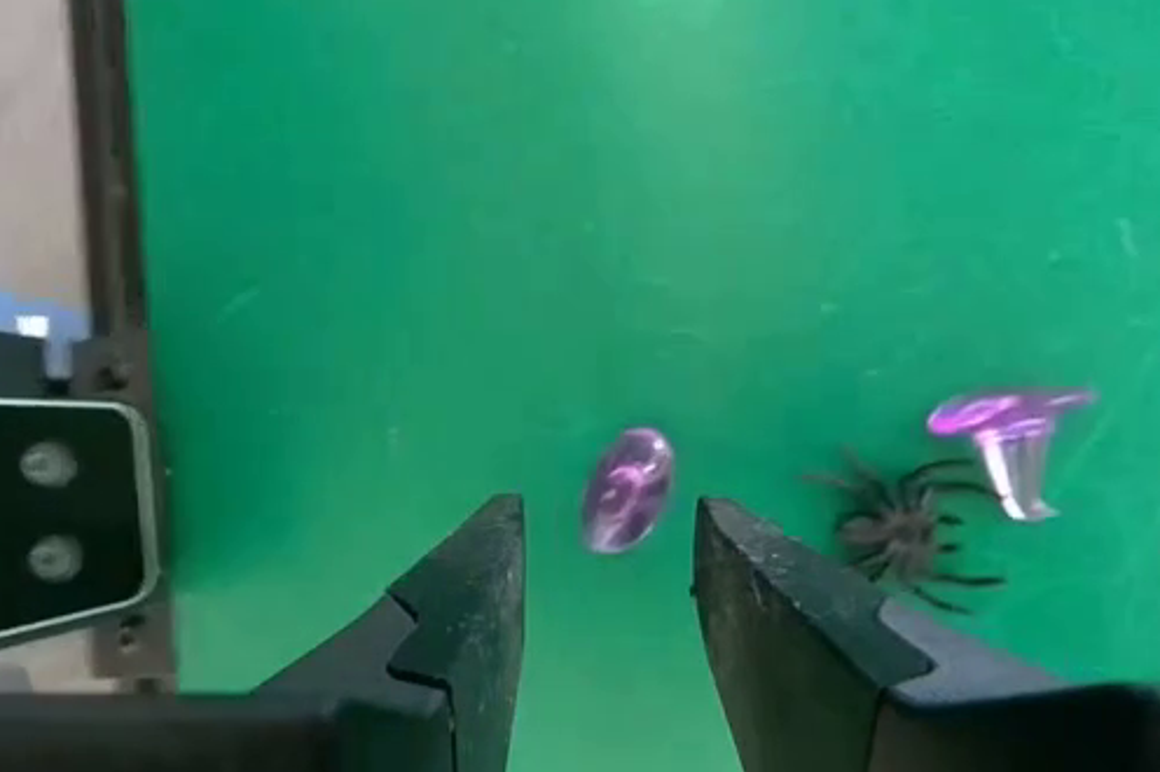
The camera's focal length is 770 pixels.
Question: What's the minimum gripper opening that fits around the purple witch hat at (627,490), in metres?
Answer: Around 0.014 metres, I'd say.

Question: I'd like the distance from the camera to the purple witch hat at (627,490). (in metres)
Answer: I'd estimate 0.137 metres.

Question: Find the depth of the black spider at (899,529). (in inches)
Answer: Around 5.1 inches.

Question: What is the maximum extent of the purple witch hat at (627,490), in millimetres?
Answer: Around 23 millimetres long.

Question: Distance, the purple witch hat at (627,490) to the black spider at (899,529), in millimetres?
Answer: approx 46 millimetres

